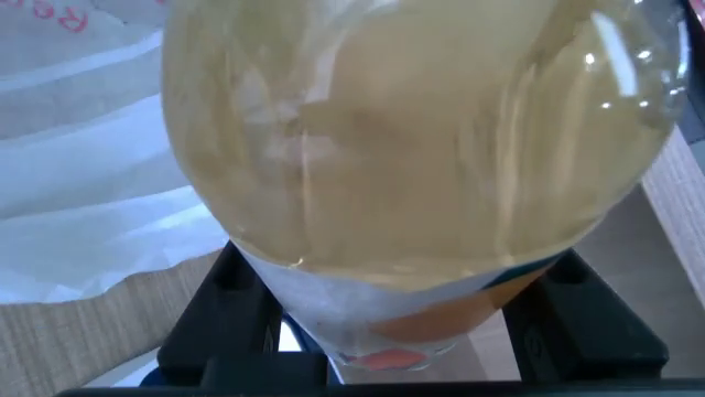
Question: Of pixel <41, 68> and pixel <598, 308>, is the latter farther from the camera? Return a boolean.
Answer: false

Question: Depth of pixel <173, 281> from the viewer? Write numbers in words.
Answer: twenty-three centimetres

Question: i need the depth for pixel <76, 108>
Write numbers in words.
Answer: twenty-two centimetres

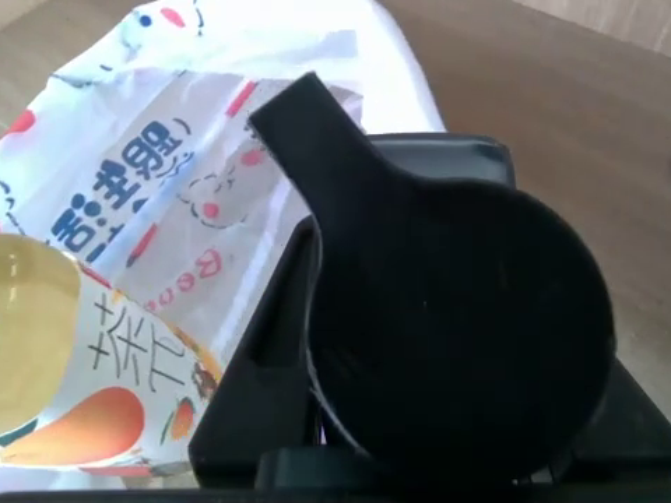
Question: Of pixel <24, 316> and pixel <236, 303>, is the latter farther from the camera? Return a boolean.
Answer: true

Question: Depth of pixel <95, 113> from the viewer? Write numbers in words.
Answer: twenty-six centimetres

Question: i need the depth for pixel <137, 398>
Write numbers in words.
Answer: seventeen centimetres

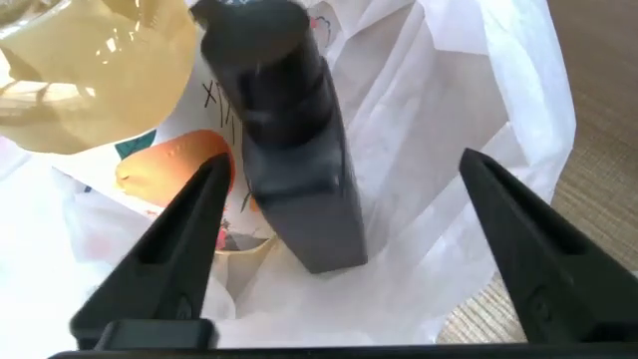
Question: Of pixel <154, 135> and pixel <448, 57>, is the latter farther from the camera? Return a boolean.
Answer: true

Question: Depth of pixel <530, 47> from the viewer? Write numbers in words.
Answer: thirteen centimetres

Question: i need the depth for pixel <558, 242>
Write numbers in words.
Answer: eight centimetres

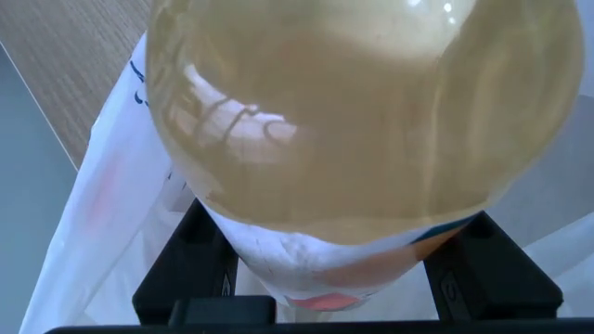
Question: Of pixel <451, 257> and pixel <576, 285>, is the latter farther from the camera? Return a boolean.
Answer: true

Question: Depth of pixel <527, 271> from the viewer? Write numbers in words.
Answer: seven centimetres

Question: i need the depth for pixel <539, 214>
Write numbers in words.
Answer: fifteen centimetres

